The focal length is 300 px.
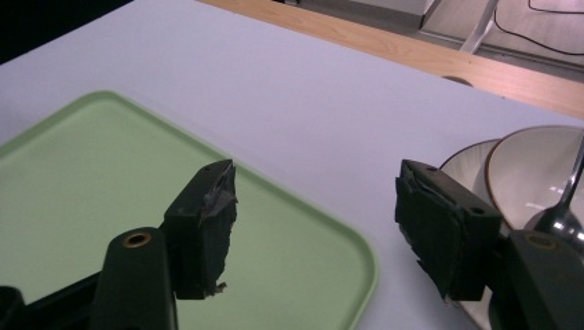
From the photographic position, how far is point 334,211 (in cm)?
25.2

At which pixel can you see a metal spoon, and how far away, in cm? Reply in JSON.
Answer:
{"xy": [561, 213], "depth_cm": 18.7}

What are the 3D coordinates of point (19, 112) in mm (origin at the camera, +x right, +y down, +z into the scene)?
(-330, -66, 362)

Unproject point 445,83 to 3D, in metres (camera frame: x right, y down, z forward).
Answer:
(0.178, -0.095, 0.342)

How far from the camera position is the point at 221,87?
1.198 feet

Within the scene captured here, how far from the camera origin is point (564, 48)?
1462mm

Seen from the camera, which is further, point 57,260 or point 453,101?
point 453,101

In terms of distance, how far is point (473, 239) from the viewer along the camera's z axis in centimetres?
6.9

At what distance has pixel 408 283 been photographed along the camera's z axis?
21.3 centimetres

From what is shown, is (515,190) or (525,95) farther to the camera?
(525,95)

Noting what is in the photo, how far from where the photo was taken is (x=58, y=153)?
313 mm

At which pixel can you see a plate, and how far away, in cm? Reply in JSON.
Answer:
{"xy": [468, 165], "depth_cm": 24.1}

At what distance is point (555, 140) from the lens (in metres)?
0.198

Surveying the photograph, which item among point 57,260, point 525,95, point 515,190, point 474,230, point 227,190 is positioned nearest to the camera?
point 474,230

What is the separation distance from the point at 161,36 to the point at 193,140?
0.248 meters

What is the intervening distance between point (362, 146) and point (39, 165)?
1.082ft

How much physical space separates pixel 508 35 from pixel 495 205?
6.103ft

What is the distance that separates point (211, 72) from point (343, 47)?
0.178m

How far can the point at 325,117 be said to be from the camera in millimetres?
321
